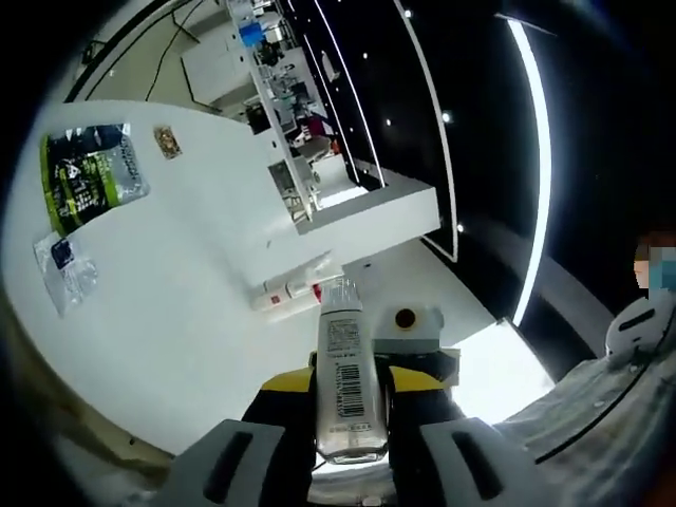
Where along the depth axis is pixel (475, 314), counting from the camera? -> 2.65 meters.
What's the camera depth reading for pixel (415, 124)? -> 2.78 meters.
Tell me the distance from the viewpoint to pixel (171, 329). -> 0.18 meters.
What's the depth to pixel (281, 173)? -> 2.77 meters.
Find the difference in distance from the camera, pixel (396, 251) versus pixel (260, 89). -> 2.28 meters.
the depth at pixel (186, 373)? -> 0.17 meters.
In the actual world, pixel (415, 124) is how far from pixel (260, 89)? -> 2.27 meters.
